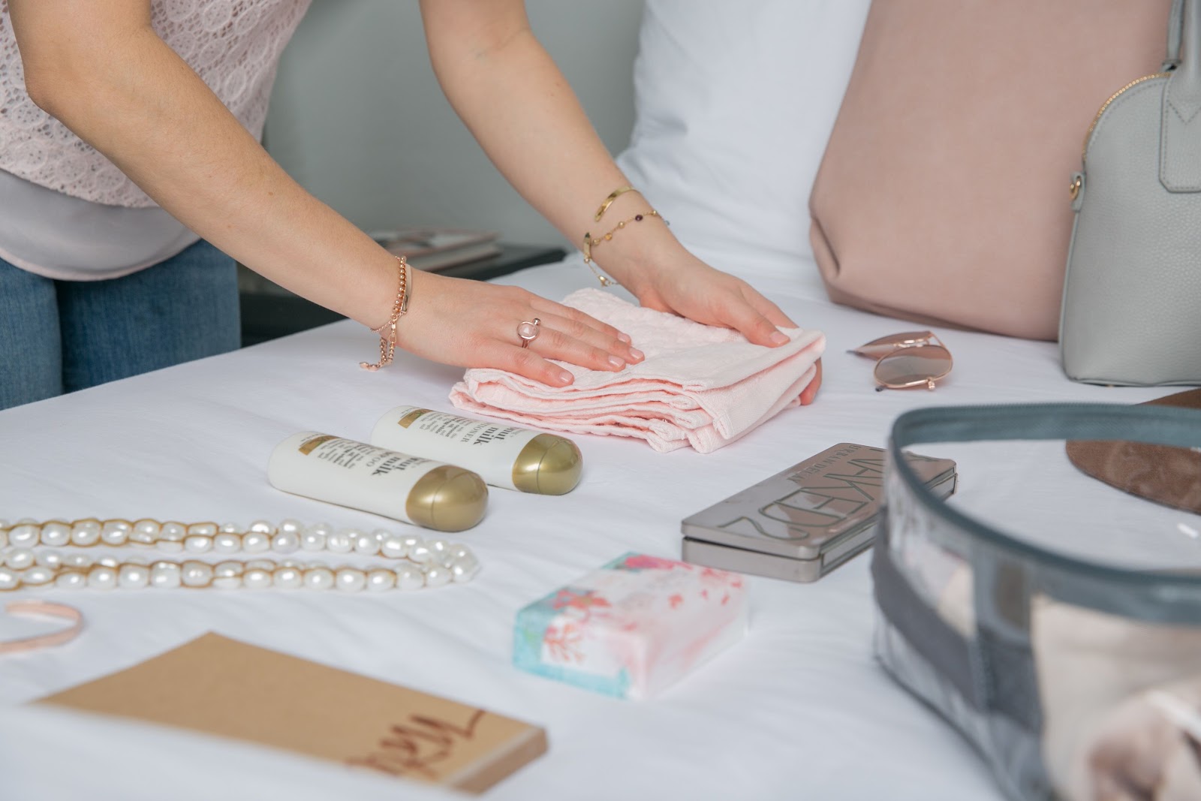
Which object lies further away from the lens, the white lotion bottle seen at (377, 482) or the folded pink towel? Answer: the folded pink towel
How far is the beaded bracelet seen at (393, 320) from where the picture was taken? Answer: about 132.7 cm
Okay, the pink floral packaging versus the surface at (847, 308): which one's closer to the camera? Answer: the pink floral packaging
Which is the far one, the surface at (1054, 143) or the surface at (828, 574)? Answer: the surface at (1054, 143)
I need the actual distance from the white lotion bottle seen at (377, 482) to the surface at (133, 591), not the on-screen one. Answer: about 16.9 cm
Find the depth of the surface at (133, 591). Answer: about 100.6 cm
So how far is the pink floral packaging seen at (630, 626) from the surface at (847, 308)? Answer: about 84.3 cm
